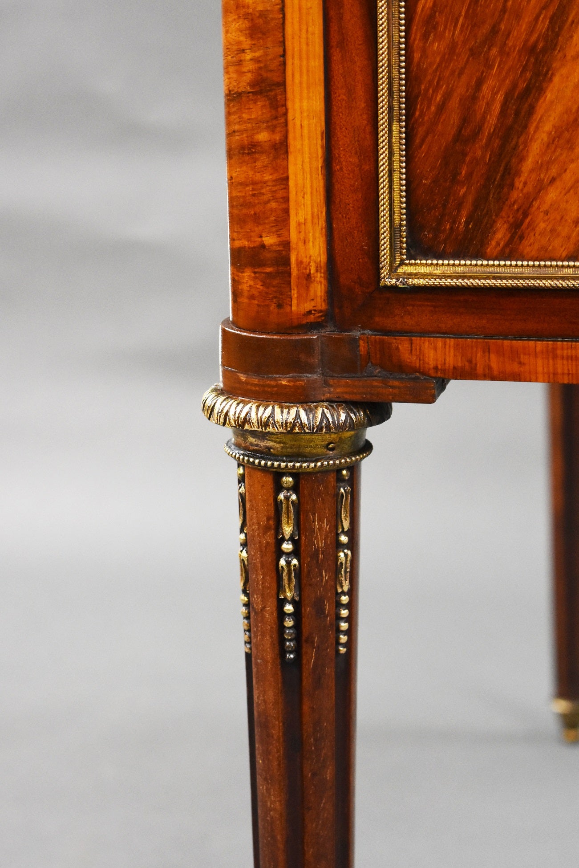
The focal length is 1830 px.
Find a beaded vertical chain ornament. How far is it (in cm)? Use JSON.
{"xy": [243, 556], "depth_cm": 66.2}
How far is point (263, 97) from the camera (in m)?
0.607
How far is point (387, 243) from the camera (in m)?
0.612
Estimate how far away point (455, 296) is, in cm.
61.4
